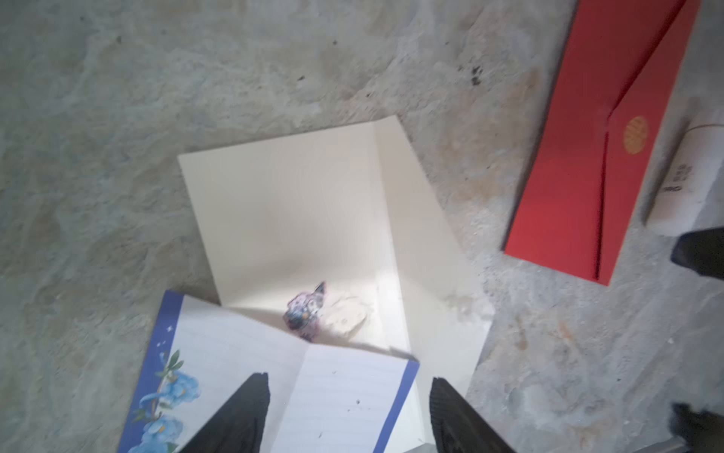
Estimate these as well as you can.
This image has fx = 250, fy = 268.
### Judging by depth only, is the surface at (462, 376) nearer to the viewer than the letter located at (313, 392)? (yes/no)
No

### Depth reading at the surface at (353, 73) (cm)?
Roughly 15.3 cm from the viewpoint.

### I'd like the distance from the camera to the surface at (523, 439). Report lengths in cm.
Estimated at 21.7 cm.

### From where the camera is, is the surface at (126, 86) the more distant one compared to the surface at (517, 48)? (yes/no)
No

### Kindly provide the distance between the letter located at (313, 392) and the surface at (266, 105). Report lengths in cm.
It comes to 16.6 cm.

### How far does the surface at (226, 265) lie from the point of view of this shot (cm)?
The depth is 15.1 cm.

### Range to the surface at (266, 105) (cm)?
Approximately 14.5 cm.

